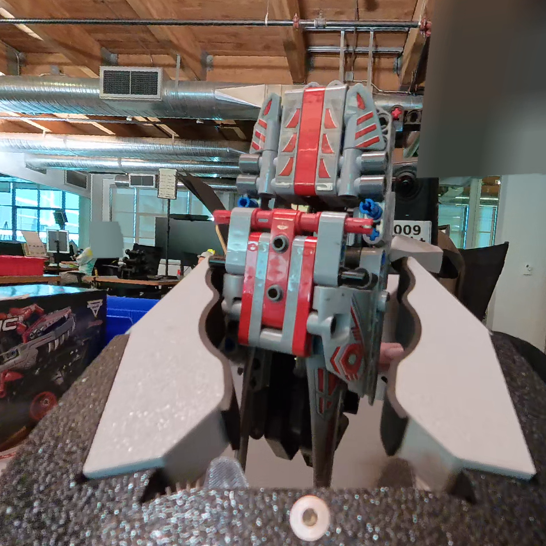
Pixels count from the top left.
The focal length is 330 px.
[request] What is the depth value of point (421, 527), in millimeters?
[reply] It's about 44 mm away.
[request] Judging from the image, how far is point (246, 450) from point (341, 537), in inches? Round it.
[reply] 4 in or so.
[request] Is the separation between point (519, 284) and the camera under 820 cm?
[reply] Yes.
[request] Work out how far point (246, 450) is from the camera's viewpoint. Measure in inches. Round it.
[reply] That's 5 in.
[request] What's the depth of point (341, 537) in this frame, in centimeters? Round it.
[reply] 5 cm or so.
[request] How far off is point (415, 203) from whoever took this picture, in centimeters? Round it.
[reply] Its depth is about 27 cm.
